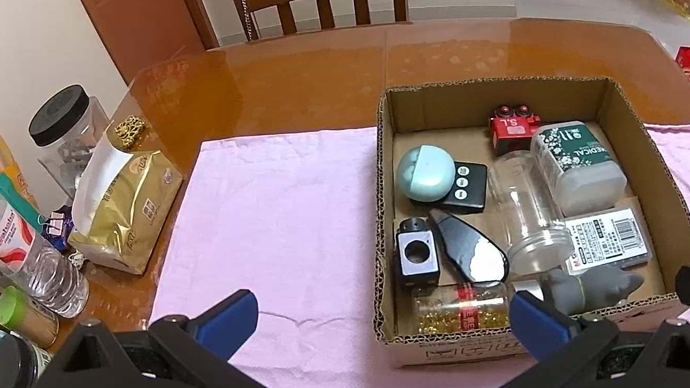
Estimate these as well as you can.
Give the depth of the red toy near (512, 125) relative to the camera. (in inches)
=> Roughly 14.2 inches
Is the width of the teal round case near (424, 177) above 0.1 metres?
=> No
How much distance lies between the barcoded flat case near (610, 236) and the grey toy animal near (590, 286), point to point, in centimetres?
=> Roughly 7.3 centimetres
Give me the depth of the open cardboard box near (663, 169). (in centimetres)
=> Roughly 27.1 centimetres
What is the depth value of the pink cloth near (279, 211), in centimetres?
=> Roughly 38.2 centimetres
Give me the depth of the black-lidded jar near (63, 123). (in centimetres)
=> Roughly 32.2 centimetres
